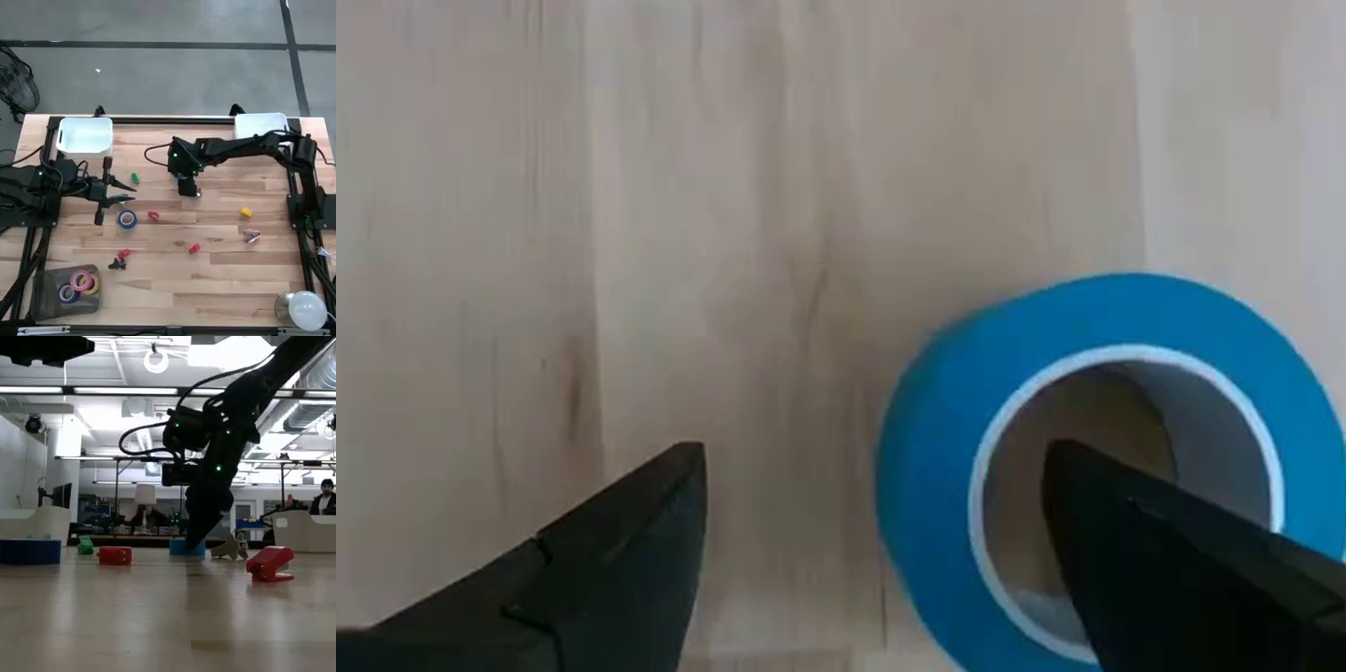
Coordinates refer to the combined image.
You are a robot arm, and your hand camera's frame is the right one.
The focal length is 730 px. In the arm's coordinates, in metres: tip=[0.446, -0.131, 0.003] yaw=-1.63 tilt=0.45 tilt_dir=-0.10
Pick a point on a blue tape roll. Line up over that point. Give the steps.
Blue tape roll: pixel (1304, 439)
Going straight down, the gripper lands at: (888, 468)
Gap right in the image ≈ 0.053 m
Gap up in the image ≈ 0.005 m
Image right, in the arm's axes = (cos(yaw), sin(yaw)) = (cos(-1.63), sin(-1.63)) = (-0.059, -0.998)
Image up, in the arm's axes = (-sin(yaw), cos(yaw)) = (0.998, -0.059)
Move = gap right × image right + gap up × image up = 0.053 × (-0.059, -0.998) + 0.005 × (0.998, -0.059) = (0.002, -0.053) m
New position = tip + move = (0.446, -0.131) + (0.002, -0.053) = (0.448, -0.184) m
Length of the move = √(0.002² + (-0.053)²) = 0.053 m
Already lined up (within 0.02 m)? 0.053 ≥ 0.02, so no
